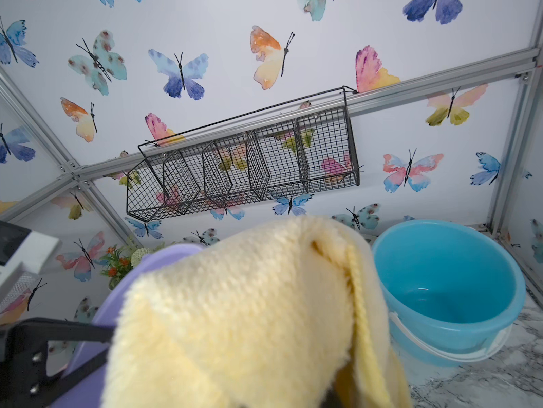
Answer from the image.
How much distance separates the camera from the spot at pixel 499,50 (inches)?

Depth: 16.2 inches.

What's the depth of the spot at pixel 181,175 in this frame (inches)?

Somewhere near 27.1 inches.

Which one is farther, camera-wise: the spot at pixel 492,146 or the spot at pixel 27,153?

The spot at pixel 27,153 sits farther back.

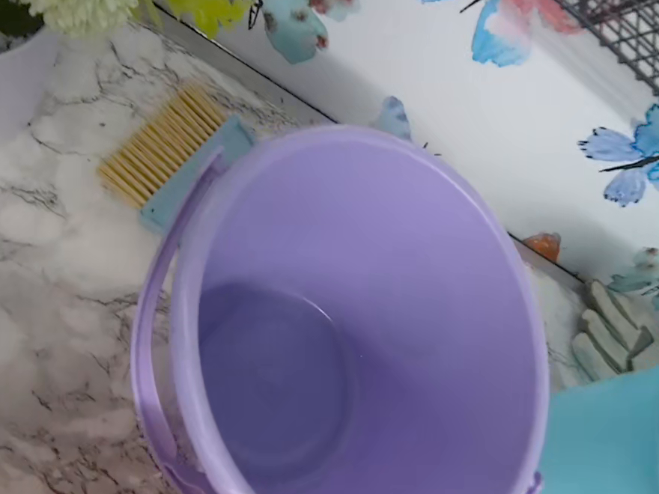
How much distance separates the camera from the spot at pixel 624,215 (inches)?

Depth: 20.6 inches.

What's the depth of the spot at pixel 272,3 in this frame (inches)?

Somewhere near 16.9 inches.

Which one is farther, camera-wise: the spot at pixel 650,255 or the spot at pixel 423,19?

The spot at pixel 650,255 sits farther back.

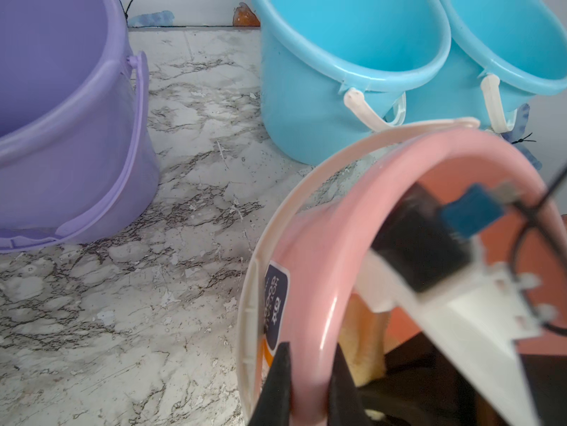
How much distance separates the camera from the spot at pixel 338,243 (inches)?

Depth: 2.9 inches.

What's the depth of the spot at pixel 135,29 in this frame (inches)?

Somewhere near 16.0 inches.

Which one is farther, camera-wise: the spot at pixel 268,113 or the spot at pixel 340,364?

The spot at pixel 268,113 sits farther back.

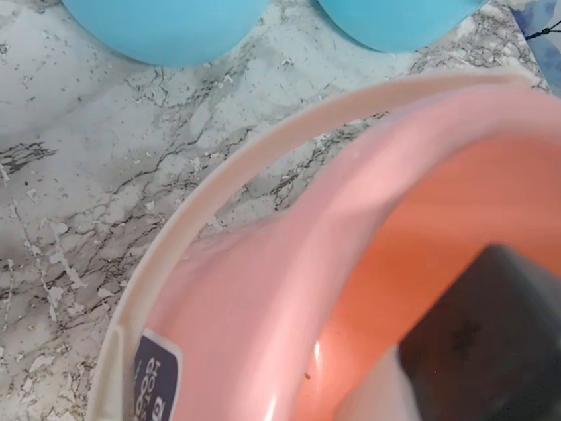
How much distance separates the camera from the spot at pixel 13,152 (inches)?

Depth: 10.3 inches.

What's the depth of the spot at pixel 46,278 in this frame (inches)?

Somewhere near 9.8 inches.

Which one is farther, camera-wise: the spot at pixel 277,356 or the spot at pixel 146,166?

The spot at pixel 146,166 sits farther back.

